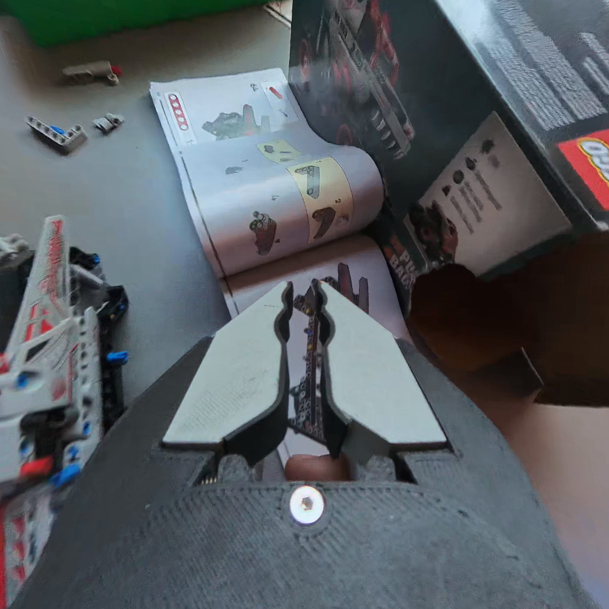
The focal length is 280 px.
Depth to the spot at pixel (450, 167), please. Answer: 141 mm
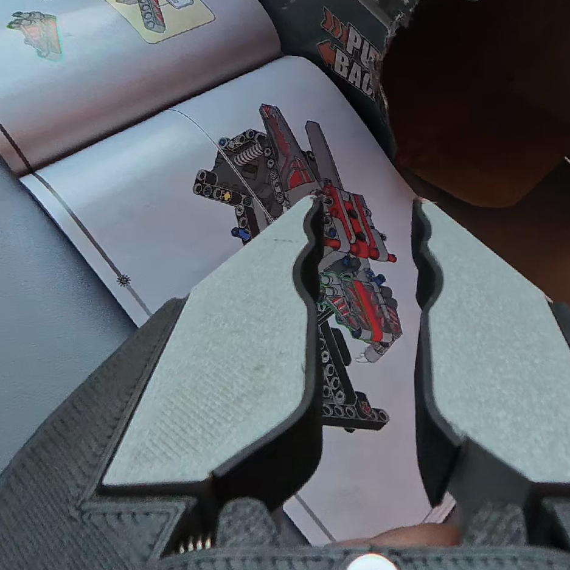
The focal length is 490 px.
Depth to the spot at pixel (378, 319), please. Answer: 192 mm
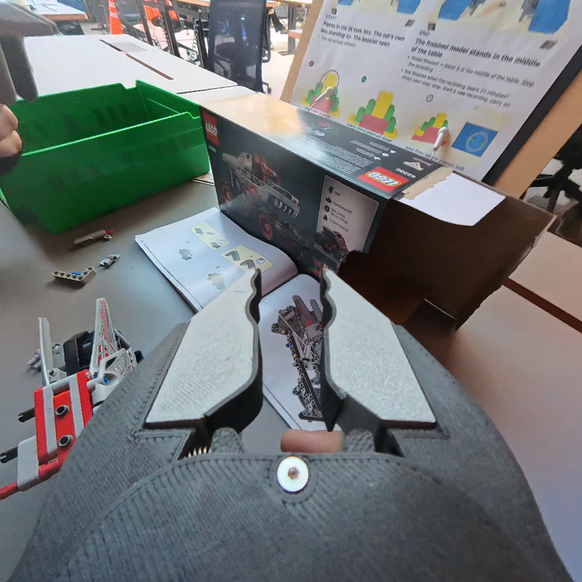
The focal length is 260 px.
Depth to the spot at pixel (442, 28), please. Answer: 266 mm
